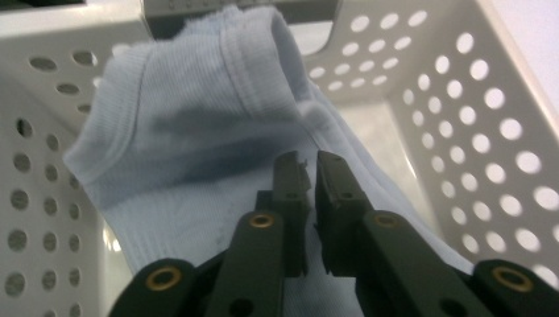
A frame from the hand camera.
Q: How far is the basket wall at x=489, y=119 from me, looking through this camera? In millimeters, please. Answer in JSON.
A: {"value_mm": 127}
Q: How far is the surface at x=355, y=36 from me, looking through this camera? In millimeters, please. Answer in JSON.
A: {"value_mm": 138}
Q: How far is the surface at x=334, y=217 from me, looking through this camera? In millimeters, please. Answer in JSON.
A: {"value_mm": 75}
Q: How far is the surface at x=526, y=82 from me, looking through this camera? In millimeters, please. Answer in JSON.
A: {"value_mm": 111}
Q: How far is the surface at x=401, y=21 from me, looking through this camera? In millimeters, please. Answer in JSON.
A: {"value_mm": 135}
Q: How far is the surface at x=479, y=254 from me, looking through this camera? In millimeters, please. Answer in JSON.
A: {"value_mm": 145}
